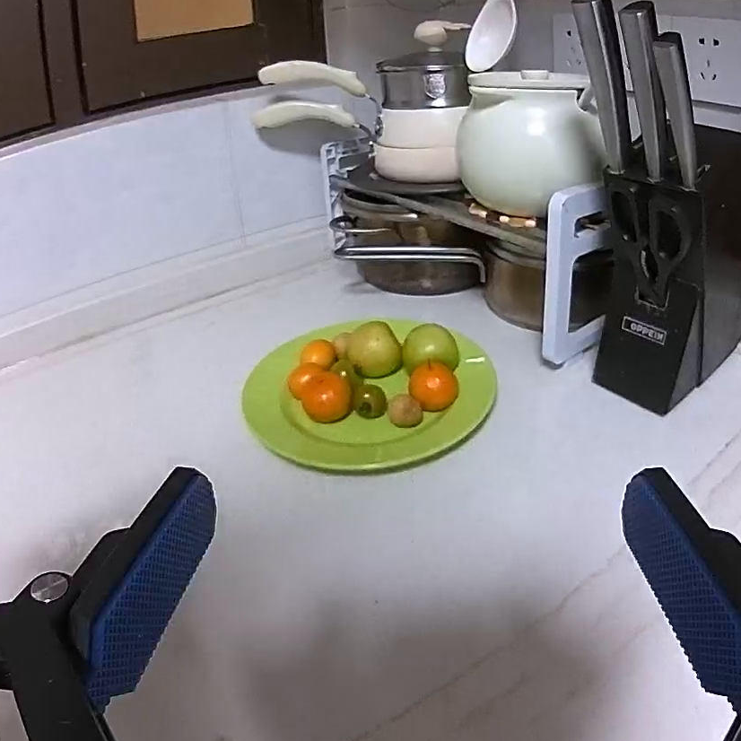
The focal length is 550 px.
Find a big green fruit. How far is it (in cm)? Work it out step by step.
Location: (373, 349)
Opposite edges: (356, 329), (394, 371)
Span in pixels = √((394 − 356)² + (371 − 329)²) = 57 px
Real span ≈ 5.0 cm
Distance from the camera = focal length × real span ÷ span in pixels = 550 × 5.0 ÷ 57 = 48.2 cm
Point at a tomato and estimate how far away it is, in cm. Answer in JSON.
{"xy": [433, 386], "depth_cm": 44.0}
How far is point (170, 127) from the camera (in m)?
0.593
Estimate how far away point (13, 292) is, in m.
0.535
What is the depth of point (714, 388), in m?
0.457
